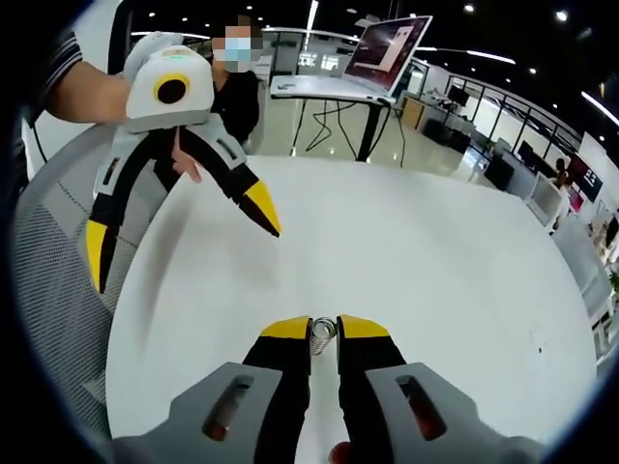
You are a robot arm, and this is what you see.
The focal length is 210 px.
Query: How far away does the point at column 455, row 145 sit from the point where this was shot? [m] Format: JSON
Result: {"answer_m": 3.72}
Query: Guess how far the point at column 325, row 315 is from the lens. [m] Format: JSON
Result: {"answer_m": 0.18}
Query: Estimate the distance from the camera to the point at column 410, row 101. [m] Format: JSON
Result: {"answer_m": 3.68}
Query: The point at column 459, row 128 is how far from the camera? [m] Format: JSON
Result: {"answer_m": 3.54}
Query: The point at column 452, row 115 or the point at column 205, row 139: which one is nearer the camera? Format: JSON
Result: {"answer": "point at column 205, row 139"}
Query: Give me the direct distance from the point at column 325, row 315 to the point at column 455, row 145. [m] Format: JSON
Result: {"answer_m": 5.21}
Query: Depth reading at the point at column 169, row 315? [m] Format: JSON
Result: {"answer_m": 0.15}
